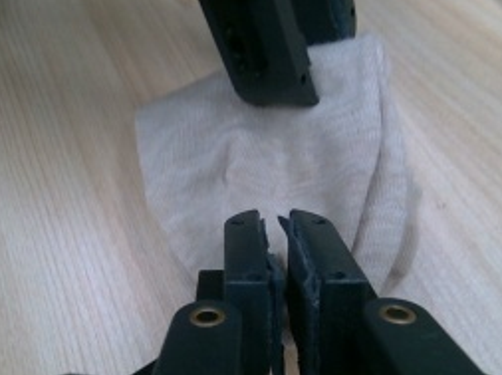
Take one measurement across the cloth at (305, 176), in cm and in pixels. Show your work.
Physical size ≈ 7.5 cm
Endpoints: (151, 212), (404, 154)
Apparent size = √((404 - 151)² + (212 - 154)²) = 260 px
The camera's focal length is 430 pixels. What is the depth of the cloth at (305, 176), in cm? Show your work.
Distance from the camera = focal length · physical size / apparent size = 430 · 7.5 / 260 = 12.4 cm
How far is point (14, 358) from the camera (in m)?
0.133
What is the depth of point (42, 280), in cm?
14.3
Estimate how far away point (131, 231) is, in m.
0.148
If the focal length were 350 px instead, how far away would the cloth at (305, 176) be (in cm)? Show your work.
Distance from the camera = focal length · physical size / apparent size = 350 · 7.5 / 260 = 10.1 cm
